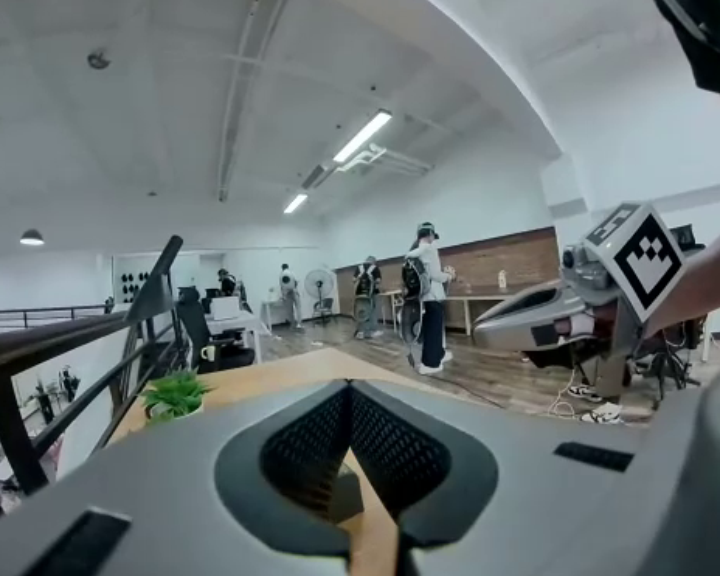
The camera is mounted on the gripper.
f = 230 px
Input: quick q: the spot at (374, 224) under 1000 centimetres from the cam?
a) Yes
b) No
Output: a) Yes
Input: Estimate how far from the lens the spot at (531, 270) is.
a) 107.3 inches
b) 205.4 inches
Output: a) 107.3 inches
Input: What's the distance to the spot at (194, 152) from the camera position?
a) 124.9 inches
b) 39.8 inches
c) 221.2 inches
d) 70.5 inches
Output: a) 124.9 inches
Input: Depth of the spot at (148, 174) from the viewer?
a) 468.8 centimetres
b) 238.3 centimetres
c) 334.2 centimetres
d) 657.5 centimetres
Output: c) 334.2 centimetres
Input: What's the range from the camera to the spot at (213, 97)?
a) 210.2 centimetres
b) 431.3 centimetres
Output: a) 210.2 centimetres
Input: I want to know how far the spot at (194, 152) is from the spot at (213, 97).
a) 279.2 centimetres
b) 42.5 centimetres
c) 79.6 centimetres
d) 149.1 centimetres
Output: d) 149.1 centimetres
